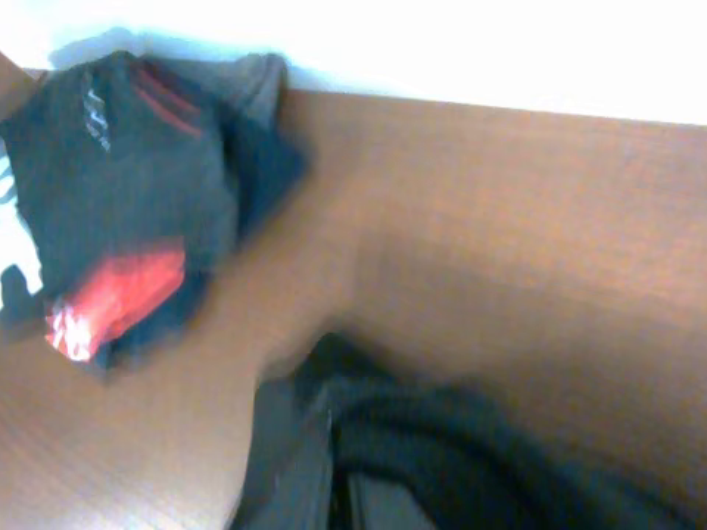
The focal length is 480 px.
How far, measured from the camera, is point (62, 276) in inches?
13.47

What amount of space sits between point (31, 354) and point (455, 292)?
0.395 metres

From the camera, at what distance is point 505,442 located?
0.265 m

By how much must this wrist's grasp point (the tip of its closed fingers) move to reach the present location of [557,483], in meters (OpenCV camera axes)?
(0.109, 0.079, 0.156)

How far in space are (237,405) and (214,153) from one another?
0.613 ft

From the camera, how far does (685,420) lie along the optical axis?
0.260 metres

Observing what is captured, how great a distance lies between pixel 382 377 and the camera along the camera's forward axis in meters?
0.318

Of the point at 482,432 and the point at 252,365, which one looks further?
the point at 252,365

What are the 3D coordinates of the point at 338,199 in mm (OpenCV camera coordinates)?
(-13, -54, 392)

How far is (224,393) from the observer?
356 millimetres

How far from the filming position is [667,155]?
0.318 m

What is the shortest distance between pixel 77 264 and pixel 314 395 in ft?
0.649

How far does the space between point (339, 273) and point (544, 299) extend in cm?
14.5

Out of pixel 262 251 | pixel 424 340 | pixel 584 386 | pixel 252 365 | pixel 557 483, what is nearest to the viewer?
pixel 557 483

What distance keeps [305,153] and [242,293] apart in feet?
0.447

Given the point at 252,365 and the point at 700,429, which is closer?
the point at 700,429

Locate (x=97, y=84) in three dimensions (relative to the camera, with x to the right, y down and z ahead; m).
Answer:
(-0.217, -0.153, 0.394)

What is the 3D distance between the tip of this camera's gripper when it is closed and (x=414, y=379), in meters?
0.228

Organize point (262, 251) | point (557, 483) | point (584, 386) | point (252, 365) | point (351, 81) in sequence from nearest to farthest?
1. point (557, 483)
2. point (584, 386)
3. point (252, 365)
4. point (262, 251)
5. point (351, 81)

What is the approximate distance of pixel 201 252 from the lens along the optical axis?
0.387 metres

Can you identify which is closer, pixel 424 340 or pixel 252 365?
pixel 424 340

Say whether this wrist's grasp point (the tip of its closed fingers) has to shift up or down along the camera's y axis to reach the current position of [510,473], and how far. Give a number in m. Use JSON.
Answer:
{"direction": "down", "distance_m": 0.077}

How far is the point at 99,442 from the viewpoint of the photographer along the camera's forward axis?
375 mm

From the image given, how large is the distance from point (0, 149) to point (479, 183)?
0.391m

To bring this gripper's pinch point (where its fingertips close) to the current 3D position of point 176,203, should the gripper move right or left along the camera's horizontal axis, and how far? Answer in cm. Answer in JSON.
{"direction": "left", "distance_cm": 12.7}

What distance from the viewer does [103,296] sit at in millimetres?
362

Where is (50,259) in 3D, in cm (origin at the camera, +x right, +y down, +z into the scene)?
(-21.5, -0.4, 33.0)
